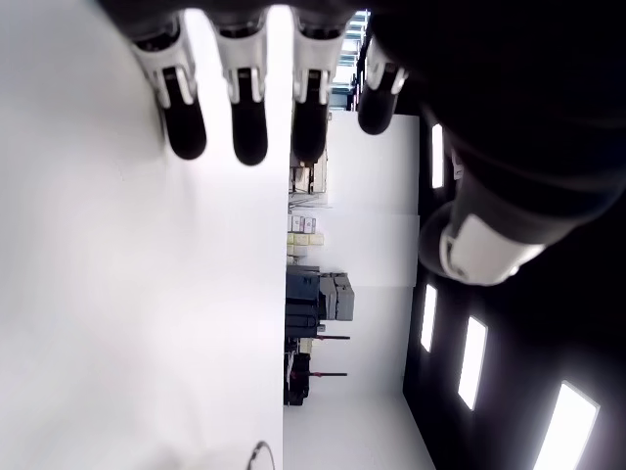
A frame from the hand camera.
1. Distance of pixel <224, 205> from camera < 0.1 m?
no
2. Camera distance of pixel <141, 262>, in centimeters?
approximately 10.8 cm
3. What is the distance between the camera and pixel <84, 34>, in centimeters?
approximately 6.3 cm
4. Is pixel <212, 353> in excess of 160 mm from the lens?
yes
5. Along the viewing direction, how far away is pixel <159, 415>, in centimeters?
approximately 12.2 cm
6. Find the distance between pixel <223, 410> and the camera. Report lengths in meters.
approximately 0.234 m
